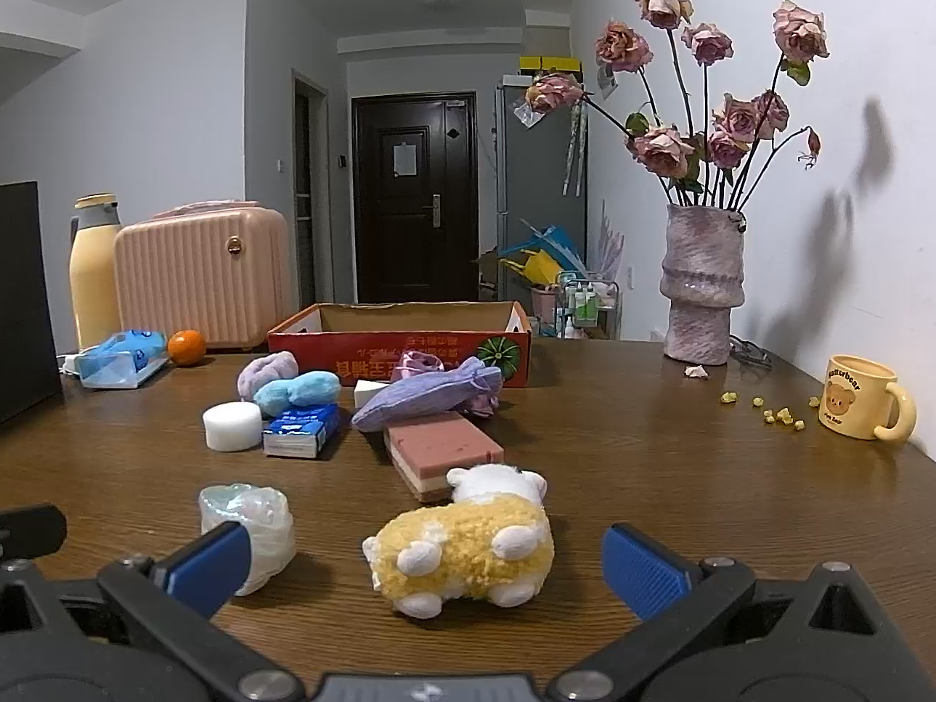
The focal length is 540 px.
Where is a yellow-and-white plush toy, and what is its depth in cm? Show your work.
Pixel: (464, 548)
Edge pixels: (363, 554), (549, 528)
Span in the image = √((549 - 363)² + (554 - 528)²) = 188 px
Actual span ≈ 10.3 cm
Distance from the camera = focal length · actual span / span in the image = 540 · 10.3 / 188 = 29.6 cm
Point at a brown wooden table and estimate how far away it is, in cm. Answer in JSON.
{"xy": [682, 494], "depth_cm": 40.0}
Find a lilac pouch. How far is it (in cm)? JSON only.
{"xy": [420, 399], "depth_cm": 46.8}
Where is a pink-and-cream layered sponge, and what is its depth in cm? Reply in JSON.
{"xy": [438, 454], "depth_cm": 41.1}
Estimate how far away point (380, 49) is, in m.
4.145
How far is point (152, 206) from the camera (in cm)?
290.6
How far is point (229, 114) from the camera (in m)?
2.682
